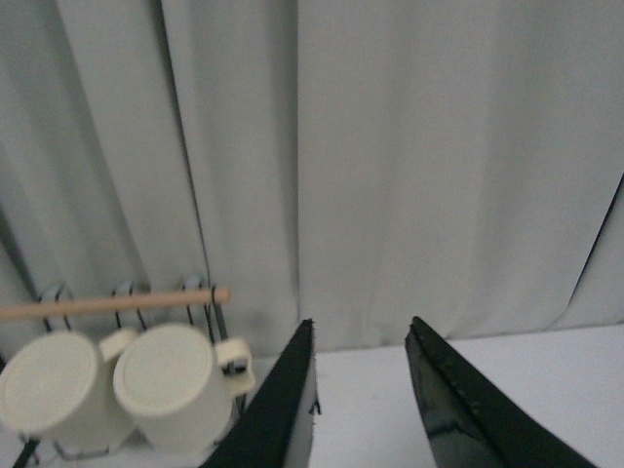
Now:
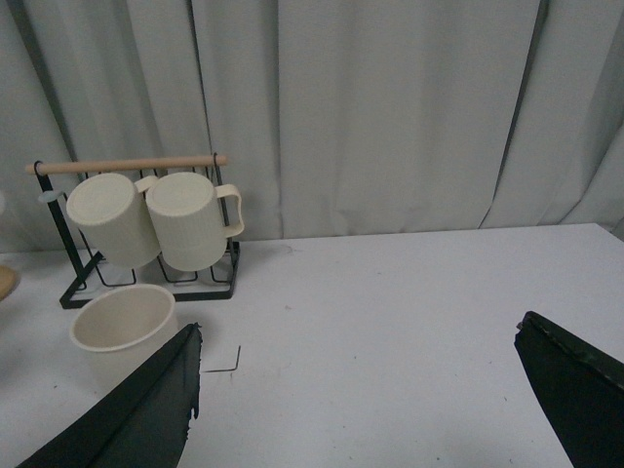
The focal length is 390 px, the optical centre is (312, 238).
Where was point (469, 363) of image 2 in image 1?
out of view
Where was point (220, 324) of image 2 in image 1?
hidden
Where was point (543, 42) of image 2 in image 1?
out of view
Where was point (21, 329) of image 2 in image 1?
out of view
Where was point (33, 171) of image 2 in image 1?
out of view
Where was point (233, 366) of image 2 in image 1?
out of view
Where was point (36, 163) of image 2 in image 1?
out of view
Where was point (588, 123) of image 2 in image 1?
out of view
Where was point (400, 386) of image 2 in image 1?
out of view
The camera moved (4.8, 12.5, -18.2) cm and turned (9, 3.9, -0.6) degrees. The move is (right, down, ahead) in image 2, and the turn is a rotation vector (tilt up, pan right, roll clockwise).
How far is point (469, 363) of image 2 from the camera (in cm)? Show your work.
Match in image 1: out of view, so can't triangulate
Estimated depth ≈ 42.5 cm
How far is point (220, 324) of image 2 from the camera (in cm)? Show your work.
Match in image 1: hidden, so can't triangulate
Estimated depth ≈ 48.7 cm
